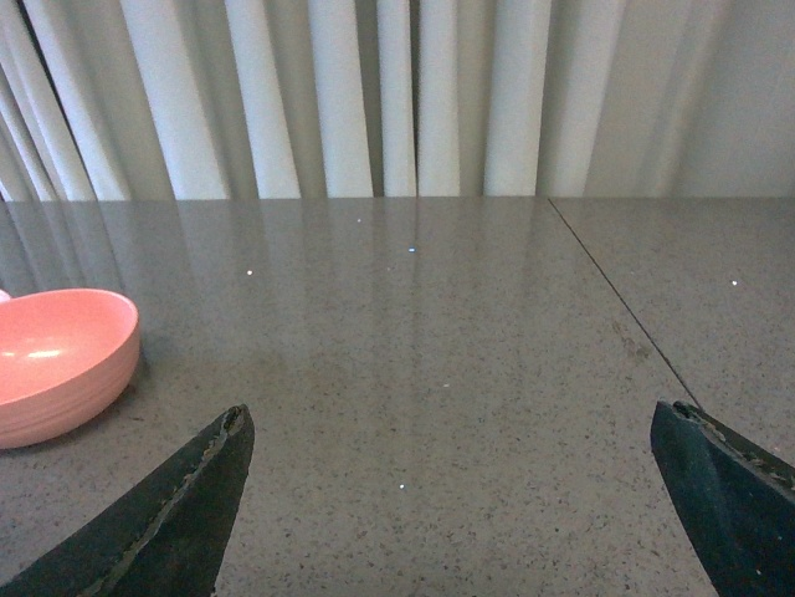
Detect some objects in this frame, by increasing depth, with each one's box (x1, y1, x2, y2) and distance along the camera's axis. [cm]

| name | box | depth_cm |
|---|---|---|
| pink bowl | [0, 289, 139, 449] | 36.3 |
| white curtain | [0, 0, 795, 200] | 64.8 |

